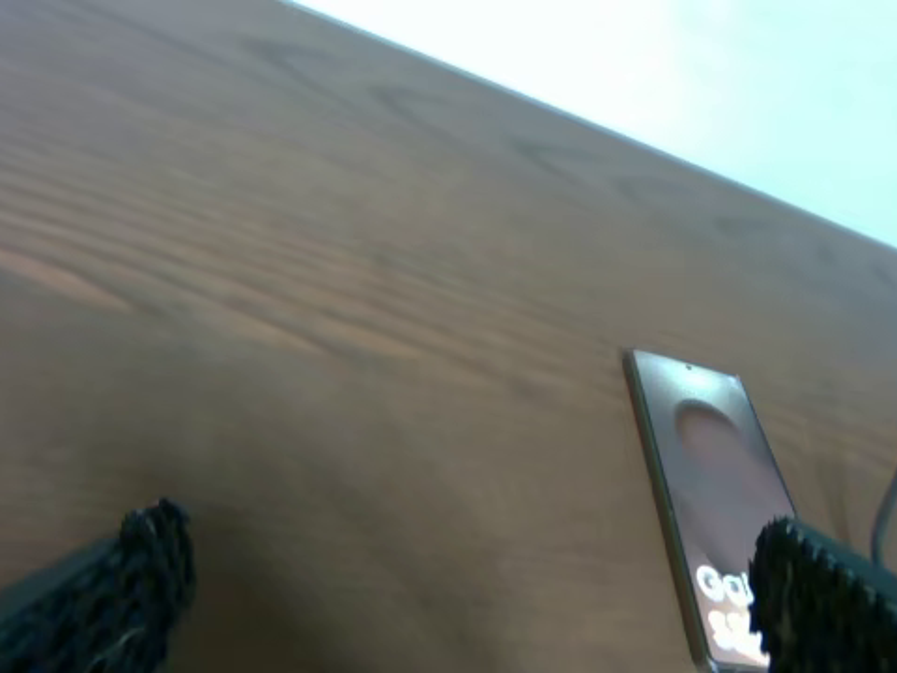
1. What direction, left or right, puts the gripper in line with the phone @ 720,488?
I'd say right.
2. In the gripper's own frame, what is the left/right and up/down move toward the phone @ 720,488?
Shift 11.7 cm right and 12.0 cm down.
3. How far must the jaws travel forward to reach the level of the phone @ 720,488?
Still 15.7 cm.
